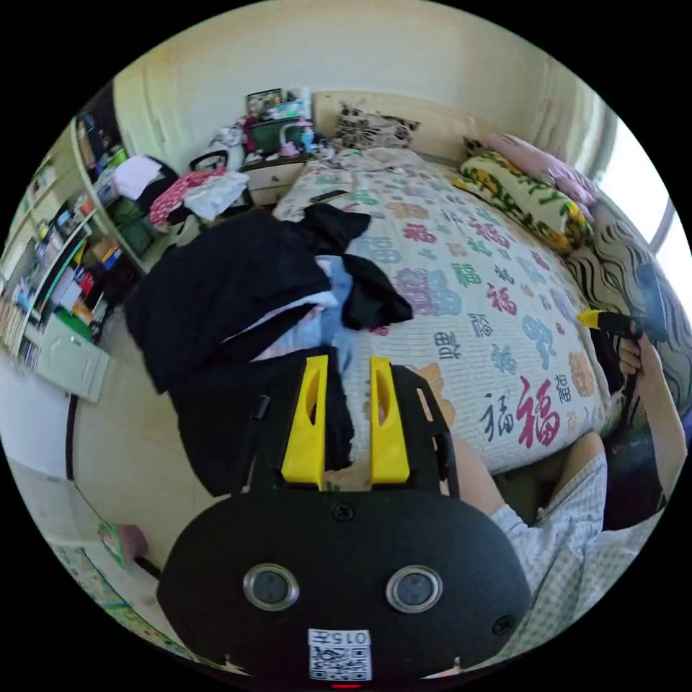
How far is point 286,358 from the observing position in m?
0.29

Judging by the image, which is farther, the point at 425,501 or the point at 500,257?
the point at 500,257

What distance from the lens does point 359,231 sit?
64.3 cm

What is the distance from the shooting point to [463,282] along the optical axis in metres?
0.58

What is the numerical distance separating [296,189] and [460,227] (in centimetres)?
90.0

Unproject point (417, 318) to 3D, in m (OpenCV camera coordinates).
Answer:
(0.182, -0.095, 0.518)

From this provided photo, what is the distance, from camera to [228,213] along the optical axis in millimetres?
1449

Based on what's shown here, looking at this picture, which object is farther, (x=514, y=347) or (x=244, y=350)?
(x=514, y=347)

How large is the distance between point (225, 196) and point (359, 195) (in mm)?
784

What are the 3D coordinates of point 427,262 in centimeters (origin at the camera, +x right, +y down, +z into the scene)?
(26.7, -30.7, 61.4)

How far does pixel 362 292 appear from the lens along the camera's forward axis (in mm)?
460

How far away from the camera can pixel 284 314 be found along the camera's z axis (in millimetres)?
285

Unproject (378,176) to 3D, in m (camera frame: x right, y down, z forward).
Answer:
(0.198, -1.167, 1.026)

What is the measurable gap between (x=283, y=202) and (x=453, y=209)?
2.926 ft

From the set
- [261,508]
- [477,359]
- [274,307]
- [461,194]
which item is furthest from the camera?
[461,194]

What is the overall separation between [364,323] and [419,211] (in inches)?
29.88

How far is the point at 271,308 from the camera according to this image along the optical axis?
26.3 cm

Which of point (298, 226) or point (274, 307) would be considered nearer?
point (274, 307)

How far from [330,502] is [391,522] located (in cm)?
1.8

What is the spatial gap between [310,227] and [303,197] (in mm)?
566

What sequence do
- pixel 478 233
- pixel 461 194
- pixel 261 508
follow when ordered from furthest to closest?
pixel 461 194 > pixel 478 233 > pixel 261 508

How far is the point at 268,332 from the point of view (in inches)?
11.02

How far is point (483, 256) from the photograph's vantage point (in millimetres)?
650
